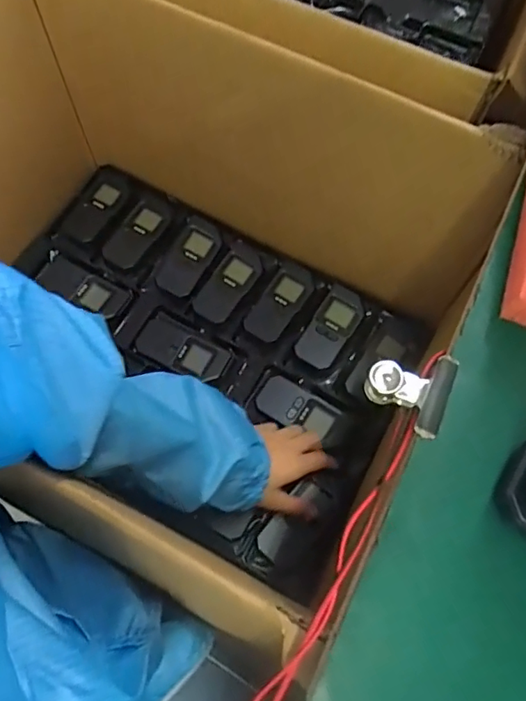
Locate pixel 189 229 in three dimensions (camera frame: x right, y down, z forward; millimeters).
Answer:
(-98, -161, 722)

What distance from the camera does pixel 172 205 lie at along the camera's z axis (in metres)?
0.74

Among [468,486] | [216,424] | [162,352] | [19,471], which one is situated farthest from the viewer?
[162,352]

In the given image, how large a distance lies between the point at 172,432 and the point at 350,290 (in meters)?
0.37

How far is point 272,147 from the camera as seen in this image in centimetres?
63.1

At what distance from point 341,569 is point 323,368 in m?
0.39

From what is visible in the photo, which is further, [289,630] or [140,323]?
[140,323]

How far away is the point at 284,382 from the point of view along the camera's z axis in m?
0.65

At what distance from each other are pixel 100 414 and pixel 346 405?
350 mm

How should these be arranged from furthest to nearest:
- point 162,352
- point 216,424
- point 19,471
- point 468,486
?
point 162,352
point 216,424
point 19,471
point 468,486

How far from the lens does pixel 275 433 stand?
58.3 cm

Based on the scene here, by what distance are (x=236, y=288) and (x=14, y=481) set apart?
41.6 centimetres

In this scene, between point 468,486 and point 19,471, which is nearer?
point 468,486

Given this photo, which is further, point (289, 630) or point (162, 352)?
point (162, 352)

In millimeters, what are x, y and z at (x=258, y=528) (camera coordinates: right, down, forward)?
(-5, 195, 588)

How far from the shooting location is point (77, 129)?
540mm

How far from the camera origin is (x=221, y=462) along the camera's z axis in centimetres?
47.9

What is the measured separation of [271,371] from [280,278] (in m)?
0.12

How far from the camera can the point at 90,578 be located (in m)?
0.41

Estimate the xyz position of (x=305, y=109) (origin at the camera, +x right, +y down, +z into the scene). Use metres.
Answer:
(0.044, -0.252, 0.563)

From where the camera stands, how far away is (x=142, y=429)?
39.8 centimetres

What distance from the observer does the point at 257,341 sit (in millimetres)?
675

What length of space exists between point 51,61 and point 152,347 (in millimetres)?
319
